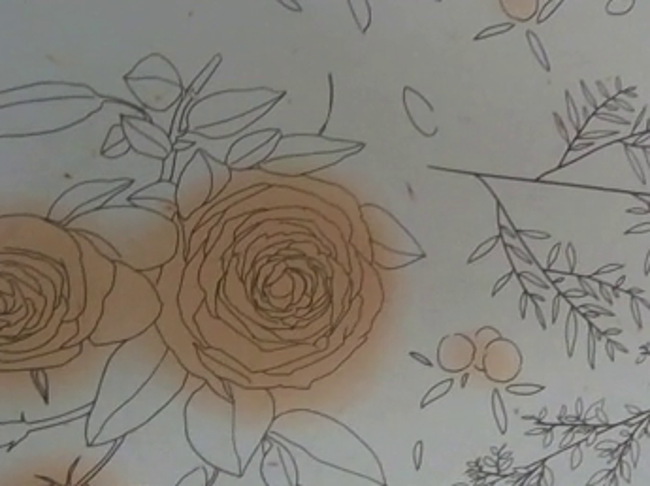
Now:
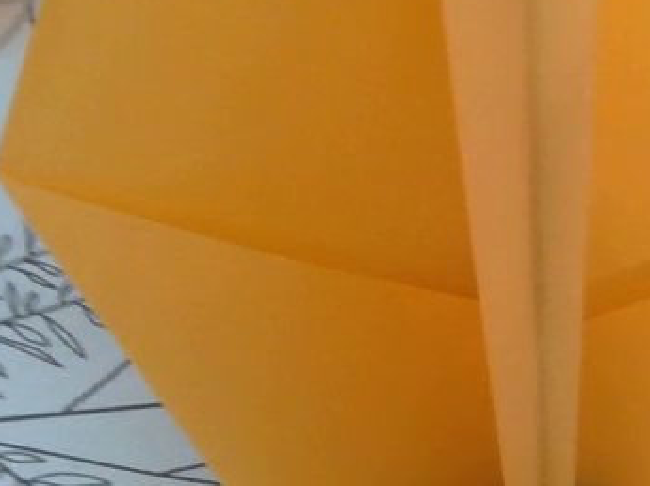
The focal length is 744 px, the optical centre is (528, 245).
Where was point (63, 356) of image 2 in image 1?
out of view
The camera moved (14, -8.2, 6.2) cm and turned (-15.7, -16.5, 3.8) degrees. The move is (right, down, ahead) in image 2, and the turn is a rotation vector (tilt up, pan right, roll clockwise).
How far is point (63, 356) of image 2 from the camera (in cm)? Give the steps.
Match in image 1: out of view, so can't triangulate
Estimated depth ~ 8.8 cm
